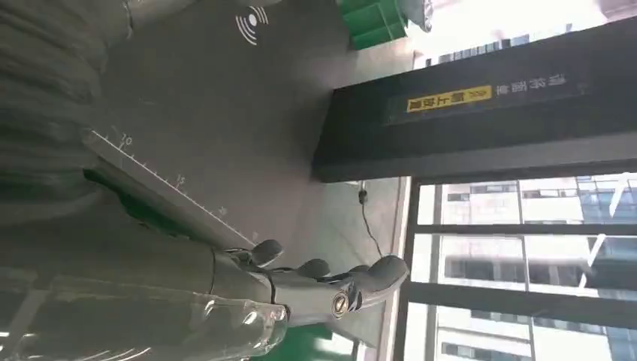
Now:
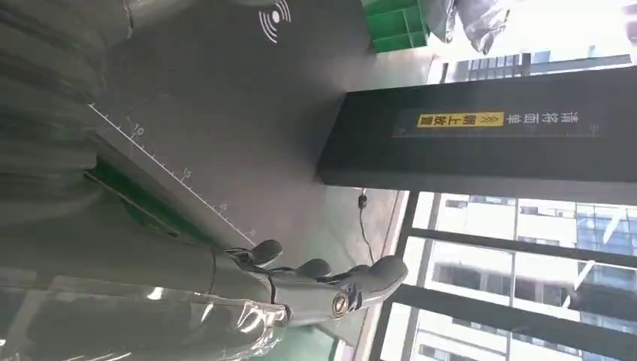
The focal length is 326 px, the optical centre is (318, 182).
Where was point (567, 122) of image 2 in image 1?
[555, 84]
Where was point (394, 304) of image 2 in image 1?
[410, 304]
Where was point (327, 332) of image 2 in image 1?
[346, 334]
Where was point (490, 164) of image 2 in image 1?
[485, 136]
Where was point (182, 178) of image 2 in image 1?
[176, 185]
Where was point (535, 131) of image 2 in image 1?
[524, 98]
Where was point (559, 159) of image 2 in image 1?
[553, 121]
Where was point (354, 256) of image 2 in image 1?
[362, 255]
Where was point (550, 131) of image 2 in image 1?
[539, 96]
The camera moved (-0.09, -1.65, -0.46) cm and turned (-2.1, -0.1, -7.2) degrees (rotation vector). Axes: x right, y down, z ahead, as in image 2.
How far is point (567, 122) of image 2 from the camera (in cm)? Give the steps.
Match in image 1: (555, 84)
Lens distortion: small
Corrected for the turn = (555, 84) rotated by (2.1, 0.1, 7.2) degrees = (570, 102)
Shift in y = 102 - 122 = -20 px
Pixels from centre = 102 - 182 = -80 px
Depth = (focal length · move down - pixels from centre · move ahead) / shift = (326 · (-1.65) - (-80) · (-0.46)) / (-20) = (-537.9 - 36.8) / (-20) = -574.7 / (-20) = 28.7 cm
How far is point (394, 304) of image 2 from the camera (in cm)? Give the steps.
Match in image 1: (410, 304)
Lens distortion: small
Corrected for the turn = (410, 304) rotated by (2.1, 0.1, 7.2) degrees = (394, 301)
Shift in y = 301 - 304 = -3 px, too small to triangulate
Depth by eye ≈ 206.3 cm
